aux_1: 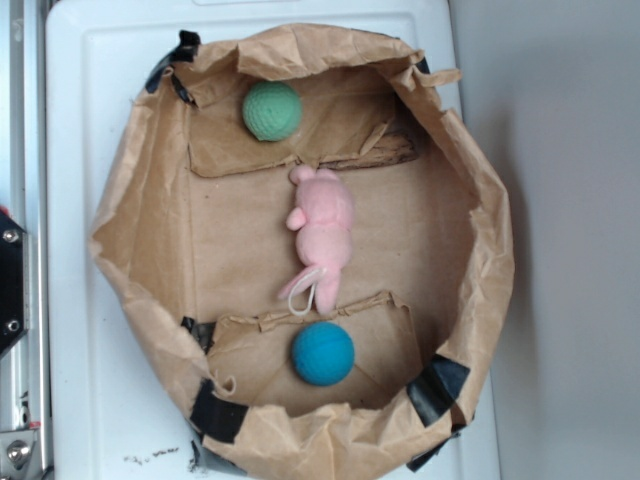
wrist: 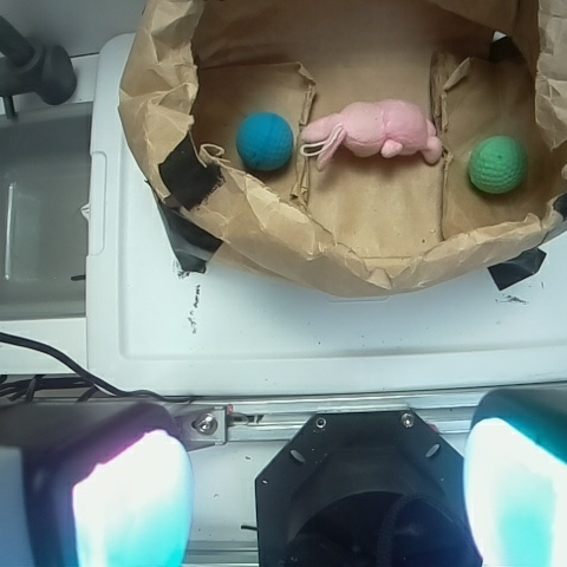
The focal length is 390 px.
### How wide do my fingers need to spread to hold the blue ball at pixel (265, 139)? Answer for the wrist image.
My estimate is 1.6 inches.

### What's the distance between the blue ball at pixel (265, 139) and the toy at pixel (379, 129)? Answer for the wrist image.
~3.1 inches

